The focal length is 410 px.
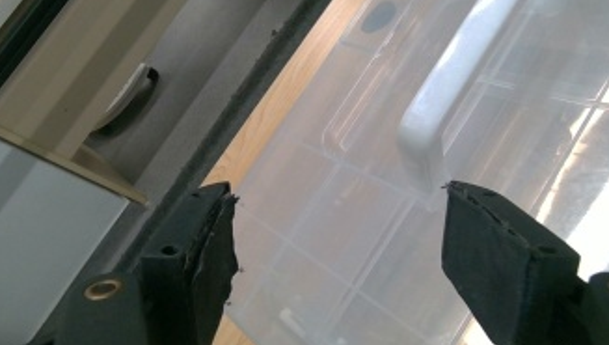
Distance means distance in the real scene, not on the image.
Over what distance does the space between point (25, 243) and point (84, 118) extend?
1.442ft

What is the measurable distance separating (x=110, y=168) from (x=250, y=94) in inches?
26.81

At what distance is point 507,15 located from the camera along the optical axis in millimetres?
142

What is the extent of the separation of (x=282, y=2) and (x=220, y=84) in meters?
0.408

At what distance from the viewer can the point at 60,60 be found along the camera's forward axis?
1.176 metres

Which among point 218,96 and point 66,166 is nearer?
point 66,166

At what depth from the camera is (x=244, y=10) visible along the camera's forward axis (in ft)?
5.694

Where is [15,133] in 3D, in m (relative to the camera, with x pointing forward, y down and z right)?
(1.162, -0.114, -0.841)

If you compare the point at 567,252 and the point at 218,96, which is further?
the point at 218,96

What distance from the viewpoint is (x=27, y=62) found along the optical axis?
1.122 m

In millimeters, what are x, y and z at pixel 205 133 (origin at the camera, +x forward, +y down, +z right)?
(1503, -145, -367)

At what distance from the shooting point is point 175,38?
1.913 metres

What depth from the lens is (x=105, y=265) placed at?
1.427 meters

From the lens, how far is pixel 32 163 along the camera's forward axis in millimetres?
1190

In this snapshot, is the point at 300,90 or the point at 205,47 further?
the point at 205,47

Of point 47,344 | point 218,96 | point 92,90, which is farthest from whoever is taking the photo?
point 218,96

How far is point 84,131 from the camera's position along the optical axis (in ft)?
4.236

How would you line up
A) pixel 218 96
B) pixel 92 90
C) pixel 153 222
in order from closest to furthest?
pixel 92 90, pixel 153 222, pixel 218 96

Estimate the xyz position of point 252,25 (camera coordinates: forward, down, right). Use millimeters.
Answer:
(1655, -595, -212)

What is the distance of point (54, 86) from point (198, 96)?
540mm

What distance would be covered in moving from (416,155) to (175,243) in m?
0.091

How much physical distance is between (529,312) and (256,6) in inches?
70.93

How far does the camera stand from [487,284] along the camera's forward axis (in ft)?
0.280
